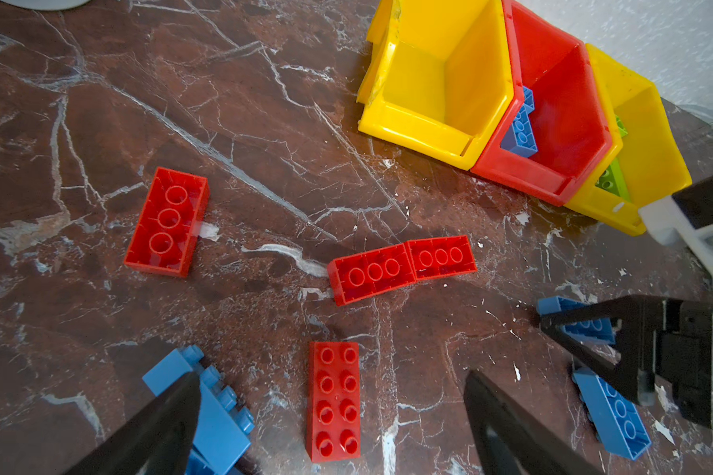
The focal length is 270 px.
(1) If I crop a thin strip at a time from the left side, which of the red lego at (334, 429) or the blue brick at (614, 414) stays in the picture longer?
[1] the red lego
[2] the blue brick
Solution: 2
(2) For an arm entering from the right edge of the camera's view, which of the red lego at (334, 429) or the blue brick at (614, 414) is first in line?
[1] the blue brick
[2] the red lego
Solution: 1
